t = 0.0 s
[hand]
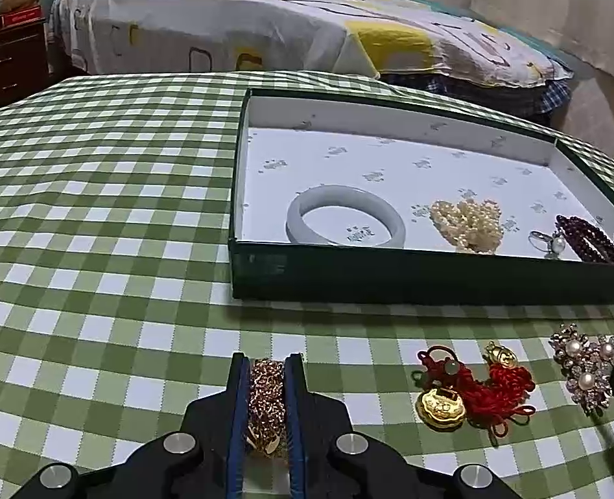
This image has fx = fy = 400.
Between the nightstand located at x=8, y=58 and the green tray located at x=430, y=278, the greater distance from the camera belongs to the nightstand.
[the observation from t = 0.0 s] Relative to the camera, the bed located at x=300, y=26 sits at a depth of 58.9 cm.
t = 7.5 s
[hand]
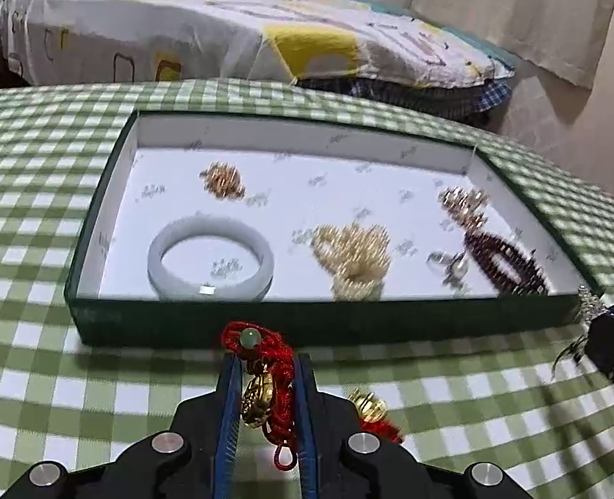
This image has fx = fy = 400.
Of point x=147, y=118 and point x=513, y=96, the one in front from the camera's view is point x=147, y=118.
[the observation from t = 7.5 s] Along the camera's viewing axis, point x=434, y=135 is 53.5 cm out.
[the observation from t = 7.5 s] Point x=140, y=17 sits 66.7 cm from the camera.
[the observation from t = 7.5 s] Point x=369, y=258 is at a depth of 23.2 cm.
